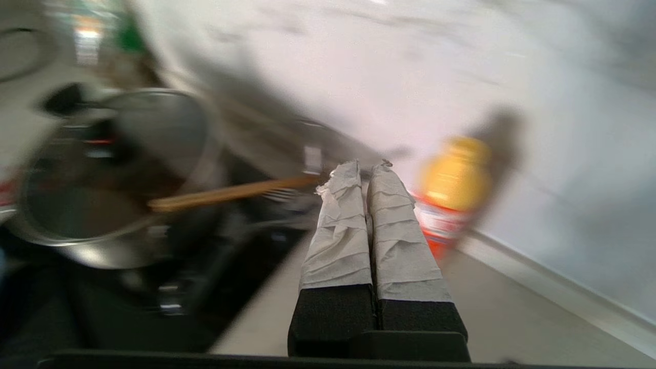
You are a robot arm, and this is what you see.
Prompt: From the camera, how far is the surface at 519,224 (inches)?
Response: 15.6

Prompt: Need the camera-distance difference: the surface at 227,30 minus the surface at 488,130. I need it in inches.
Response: 4.1

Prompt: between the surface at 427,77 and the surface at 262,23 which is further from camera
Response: surface at 262,23

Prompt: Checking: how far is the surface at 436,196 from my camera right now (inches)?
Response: 11.7

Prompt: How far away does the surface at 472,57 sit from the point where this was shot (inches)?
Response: 11.6

